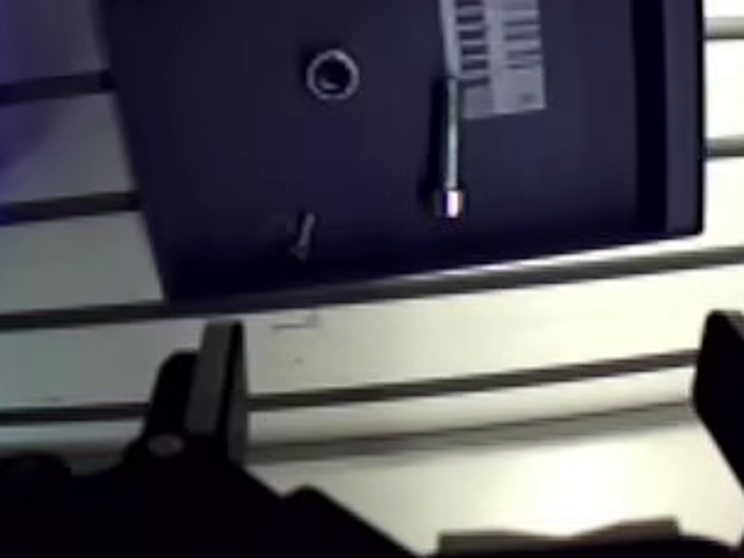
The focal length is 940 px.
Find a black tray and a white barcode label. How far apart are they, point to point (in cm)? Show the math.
Black tray: pixel (603, 130), depth ≈ 34.9 cm
White barcode label: pixel (490, 15), depth ≈ 33.2 cm
Gap in the image plane ≈ 6.2 cm
Depth gap = 34.9 - 33.2 = 1.7 cm
Total distance = √(gap in the image plane² + depth gap²) = √(6.2² + 1.7²) = 6.4 cm
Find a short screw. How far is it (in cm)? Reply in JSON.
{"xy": [302, 233], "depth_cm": 36.2}
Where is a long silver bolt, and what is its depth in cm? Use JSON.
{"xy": [446, 155], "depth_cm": 34.4}
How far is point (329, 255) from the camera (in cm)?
37.0
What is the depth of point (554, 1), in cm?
32.9
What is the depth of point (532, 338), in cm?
39.5
